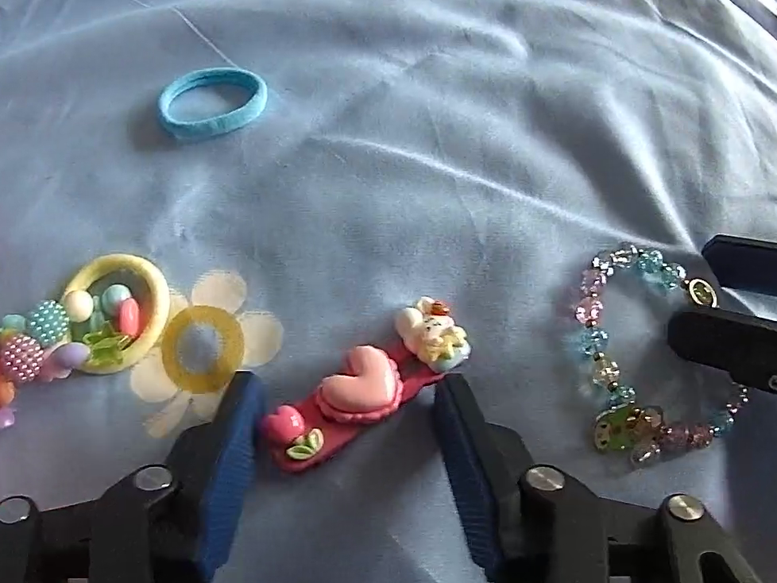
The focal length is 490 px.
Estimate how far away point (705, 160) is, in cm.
15.2
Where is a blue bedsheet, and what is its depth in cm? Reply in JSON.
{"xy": [531, 71], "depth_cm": 17.9}
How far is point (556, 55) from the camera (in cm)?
18.5
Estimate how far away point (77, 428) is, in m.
0.12
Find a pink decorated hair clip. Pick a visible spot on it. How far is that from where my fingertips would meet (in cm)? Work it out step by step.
Where the fingertips would meet: pixel (346, 389), depth ≈ 13.1 cm
Pink decorated hair clip: pixel (306, 433), depth ≈ 10.8 cm
Forward = object depth − fingertip depth = 10.8 − 13.1 = -2.3 cm
Right of the fingertips ≈ -0.9 cm
Down from the fingertips ≈ 0.5 cm
Straight-line distance = √(forward² + right² + down²) = √((-2.3)² + (-0.9)² + 0.5²) = 2.5 cm
